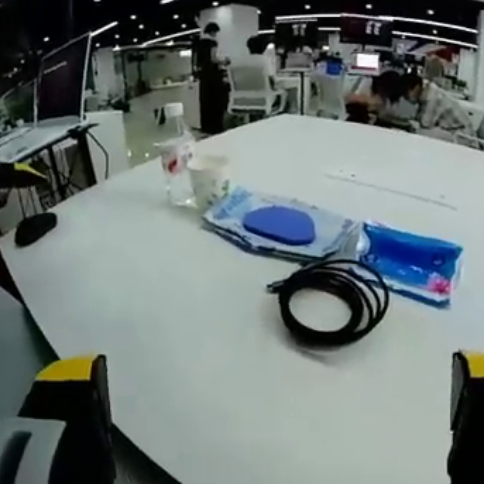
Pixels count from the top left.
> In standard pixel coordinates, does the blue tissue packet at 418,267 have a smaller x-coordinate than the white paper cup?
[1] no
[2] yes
1
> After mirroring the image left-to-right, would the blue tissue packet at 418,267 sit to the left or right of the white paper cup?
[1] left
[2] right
1
